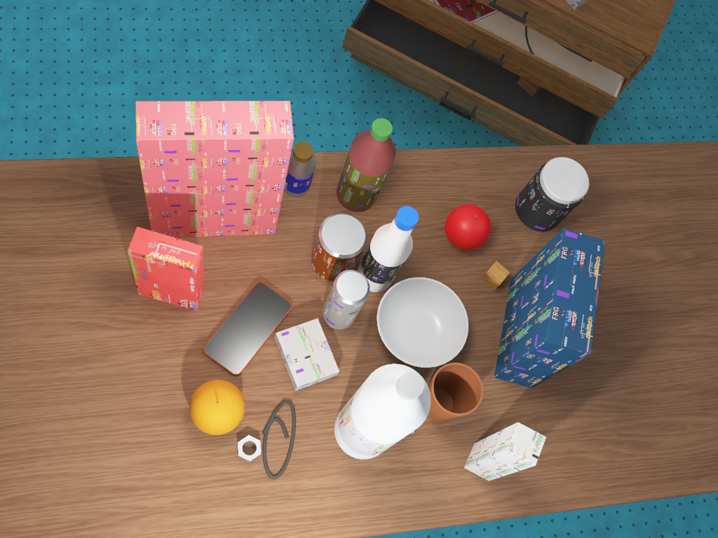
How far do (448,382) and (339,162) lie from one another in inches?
16.45

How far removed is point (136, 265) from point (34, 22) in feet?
5.38

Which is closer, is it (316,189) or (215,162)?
(215,162)

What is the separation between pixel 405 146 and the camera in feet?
8.11

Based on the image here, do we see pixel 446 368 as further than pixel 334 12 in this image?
No

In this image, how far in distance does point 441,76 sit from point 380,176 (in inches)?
42.83

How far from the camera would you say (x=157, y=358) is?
46.78 inches

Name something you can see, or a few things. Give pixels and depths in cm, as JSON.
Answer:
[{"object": "box", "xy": [505, 452], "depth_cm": 104.6}]

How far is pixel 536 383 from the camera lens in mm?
1246

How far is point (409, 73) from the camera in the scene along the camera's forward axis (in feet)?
7.42

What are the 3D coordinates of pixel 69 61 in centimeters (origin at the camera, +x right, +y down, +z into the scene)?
(-86.2, -61.6, 237.2)

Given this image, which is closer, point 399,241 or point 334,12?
point 399,241

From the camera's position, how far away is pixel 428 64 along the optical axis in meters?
2.33

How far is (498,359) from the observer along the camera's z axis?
50.18 inches

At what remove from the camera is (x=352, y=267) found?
124.4 centimetres

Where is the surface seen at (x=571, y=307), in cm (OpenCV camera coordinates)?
(29.2, 5.3, 109.6)

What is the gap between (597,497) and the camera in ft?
4.04

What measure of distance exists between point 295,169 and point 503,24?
4.255 ft
